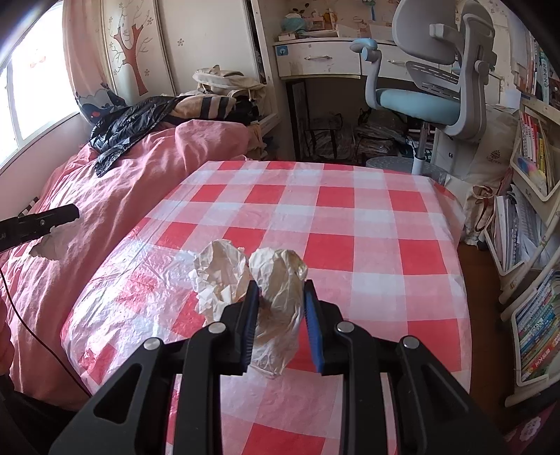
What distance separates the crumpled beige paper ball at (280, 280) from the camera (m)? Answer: 0.107 meters
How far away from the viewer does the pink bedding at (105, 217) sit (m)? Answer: 0.316 meters
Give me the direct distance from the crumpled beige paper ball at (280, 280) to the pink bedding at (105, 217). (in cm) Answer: 40.2 centimeters
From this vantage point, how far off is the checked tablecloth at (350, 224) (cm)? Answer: 26.9 centimeters
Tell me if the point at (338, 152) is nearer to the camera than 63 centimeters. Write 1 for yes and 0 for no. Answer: 0
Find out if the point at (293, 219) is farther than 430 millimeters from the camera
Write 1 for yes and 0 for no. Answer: 0
